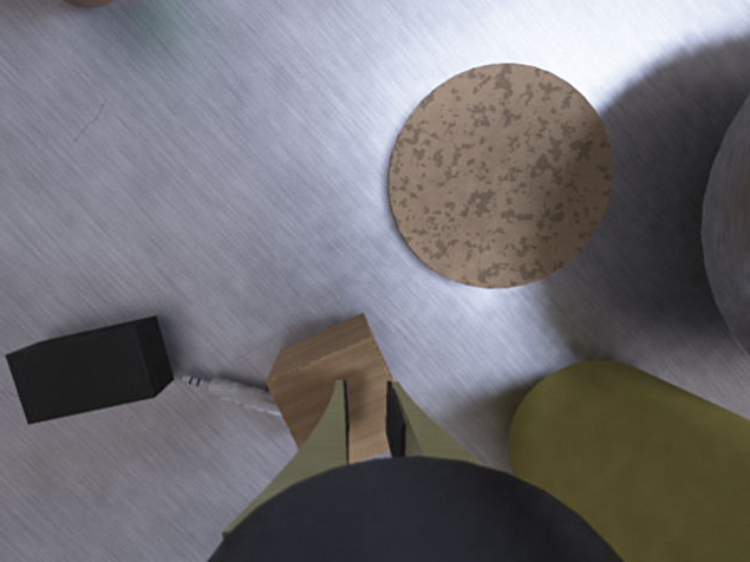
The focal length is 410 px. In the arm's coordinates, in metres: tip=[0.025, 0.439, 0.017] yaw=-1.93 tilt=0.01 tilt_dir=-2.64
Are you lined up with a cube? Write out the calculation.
Cube: pixel (314, 384)
Where the gripper would land: (363, 390)
Offset right in the image ≈ -0.018 m
Offset up in the image ≈ 0.002 m
Image right, in the arm's axes = (cos(yaw), sin(yaw)) = (cos(-1.93), sin(-1.93)) = (-0.352, -0.936)
Image up, in the arm's axes = (-sin(yaw), cos(yaw)) = (0.936, -0.352)
Move = offset right · image right + offset up · image up = -0.018 · (-0.352, -0.936) + 0.002 · (0.936, -0.352) = (0.008, 0.016) m
Target = tip + move = (0.025, 0.439) + (0.008, 0.016) = (0.033, 0.455) m
Distance to move = √(0.008² + 0.016²) = 0.018 m
Lined up (within 0.02 m)? 0.018 < 0.02, so yes
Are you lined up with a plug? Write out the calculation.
Plug: pixel (236, 393)
Where the gripper would land: (363, 390)
Offset right in the image ≈ -0.054 m
Offset up in the image ≈ -0.016 m
Image right, in the arm's axes = (cos(yaw), sin(yaw)) = (cos(-1.93), sin(-1.93)) = (-0.352, -0.936)
Image up, in the arm's axes = (-sin(yaw), cos(yaw)) = (0.936, -0.352)
Move = offset right · image right + offset up · image up = -0.054 · (-0.352, -0.936) + (-0.016) · (0.936, -0.352) = (0.004, 0.056) m
Target = tip + move = (0.025, 0.439) + (0.004, 0.056) = (0.029, 0.495) m
Distance to move = √(0.004² + 0.056²) = 0.056 m
Lined up (within 0.02 m)? 0.056 ≥ 0.02, so no
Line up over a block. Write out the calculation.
Block: pixel (91, 370)
Where the gripper would land: (363, 390)
Offset right in the image ≈ -0.110 m
Offset up in the image ≈ -0.002 m
Image right, in the arm's axes = (cos(yaw), sin(yaw)) = (cos(-1.93), sin(-1.93)) = (-0.352, -0.936)
Image up, in the arm's axes = (-sin(yaw), cos(yaw)) = (0.936, -0.352)
Move = offset right · image right + offset up · image up = -0.110 · (-0.352, -0.936) + (-0.002) · (0.936, -0.352) = (0.037, 0.104) m
Target = tip + move = (0.025, 0.439) + (0.037, 0.104) = (0.062, 0.543) m
Distance to move = √(0.037² + 0.104²) = 0.110 m
Lined up to begin with (within 0.02 m)? 0.110 ≥ 0.02, so no
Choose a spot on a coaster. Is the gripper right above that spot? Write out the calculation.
Coaster: pixel (500, 176)
Where the gripper would land: (363, 390)
Offset right in the image ≈ 0.059 m
Offset up in the image ≈ 0.080 m
Image right, in the arm's axes = (cos(yaw), sin(yaw)) = (cos(-1.93), sin(-1.93)) = (-0.352, -0.936)
Image up, in the arm's axes = (-sin(yaw), cos(yaw)) = (0.936, -0.352)
Move = offset right · image right + offset up · image up = 0.059 · (-0.352, -0.936) + 0.080 · (0.936, -0.352) = (0.054, -0.083) m
Target = tip + move = (0.025, 0.439) + (0.054, -0.083) = (0.079, 0.356) m
Distance to move = √(0.054² + (-0.083)²) = 0.099 m
Lined up (within 0.02 m)? 0.099 ≥ 0.02, so no
